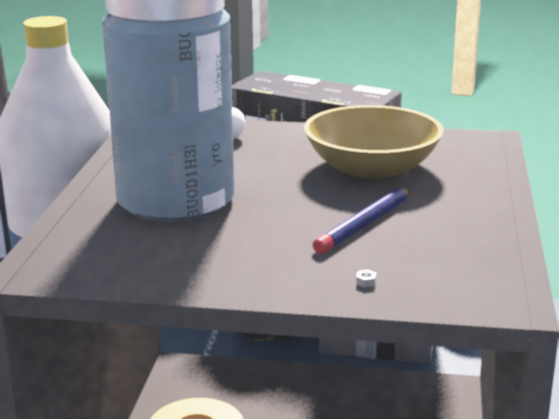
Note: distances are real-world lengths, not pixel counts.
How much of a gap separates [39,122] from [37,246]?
0.170 meters

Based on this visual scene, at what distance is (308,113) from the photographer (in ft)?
2.957

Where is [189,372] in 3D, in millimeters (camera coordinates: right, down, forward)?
(-76, 137, 850)

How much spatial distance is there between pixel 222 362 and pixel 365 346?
12.7cm

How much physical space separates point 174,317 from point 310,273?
0.259 feet

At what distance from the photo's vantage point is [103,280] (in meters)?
0.544

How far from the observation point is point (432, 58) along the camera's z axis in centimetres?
399.8

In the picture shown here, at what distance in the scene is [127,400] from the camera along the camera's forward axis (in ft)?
2.577

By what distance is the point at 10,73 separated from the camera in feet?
12.650

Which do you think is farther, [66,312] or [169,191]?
[169,191]

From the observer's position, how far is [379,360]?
0.889 m

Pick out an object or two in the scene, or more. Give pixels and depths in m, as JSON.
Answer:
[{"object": "bowl", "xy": [373, 136], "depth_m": 0.714}, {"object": "nut", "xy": [366, 278], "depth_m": 0.532}]

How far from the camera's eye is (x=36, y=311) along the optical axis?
532 mm

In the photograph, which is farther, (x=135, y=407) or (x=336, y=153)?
(x=135, y=407)

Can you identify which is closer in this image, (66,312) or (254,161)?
(66,312)

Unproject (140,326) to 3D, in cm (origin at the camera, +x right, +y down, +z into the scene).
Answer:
(-11.1, 9.4, 80.9)

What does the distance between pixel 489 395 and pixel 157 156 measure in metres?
0.312

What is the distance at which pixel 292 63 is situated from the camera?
155.77 inches
